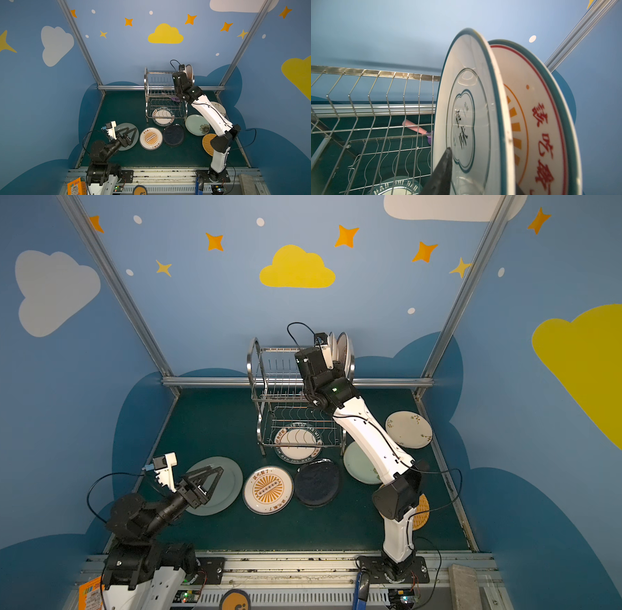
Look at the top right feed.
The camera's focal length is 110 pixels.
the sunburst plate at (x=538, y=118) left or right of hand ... Right.
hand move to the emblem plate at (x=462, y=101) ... Left 0 cm, up 1 cm and forward 6 cm.
